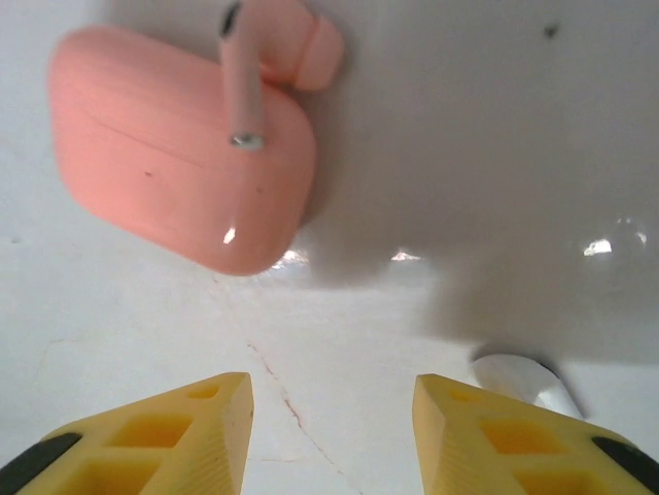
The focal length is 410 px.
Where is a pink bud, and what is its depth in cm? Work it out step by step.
Pixel: (293, 46)
Opposite edges: (223, 75), (334, 75)
Apparent span = 334 - 223 = 111 px
Physical span ~ 2.1 cm
Distance from the camera = focal length * physical span / apparent span = 410 * 2.1 / 111 = 7.8 cm
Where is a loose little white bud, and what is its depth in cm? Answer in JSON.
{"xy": [520, 376], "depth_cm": 10.1}
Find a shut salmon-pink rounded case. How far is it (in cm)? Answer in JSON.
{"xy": [175, 155], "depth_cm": 7.8}
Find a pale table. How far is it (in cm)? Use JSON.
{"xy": [463, 206], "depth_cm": 8.7}
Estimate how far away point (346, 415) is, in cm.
12.9
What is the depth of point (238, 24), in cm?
6.6
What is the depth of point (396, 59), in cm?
7.8
